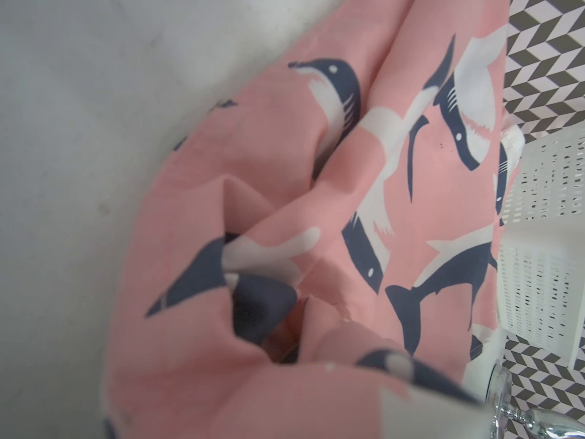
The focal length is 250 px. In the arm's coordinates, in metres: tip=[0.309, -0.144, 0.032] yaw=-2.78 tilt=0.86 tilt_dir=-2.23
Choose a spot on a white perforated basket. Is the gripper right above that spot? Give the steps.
White perforated basket: at (550, 214)
Spot straight below the gripper: (266, 358)
Gap right in the picture ≈ 0.404 m
Gap up in the picture ≈ 0.056 m
Picture right, in the arm's axes = (cos(yaw), sin(yaw)) = (cos(-2.78), sin(-2.78)) = (-0.935, -0.354)
Picture up, in the arm's axes = (-sin(yaw), cos(yaw)) = (0.354, -0.935)
Move = gap right × picture right + gap up × picture up = 0.404 × (-0.935, -0.354) + 0.056 × (0.354, -0.935) = (-0.358, -0.195) m
Target = tip + move = (0.309, -0.144) + (-0.358, -0.195) = (-0.049, -0.339) m
Length of the move = √((-0.358)² + (-0.195)²) = 0.408 m
Lined up (within 0.02 m)? 0.408 ≥ 0.02, so no
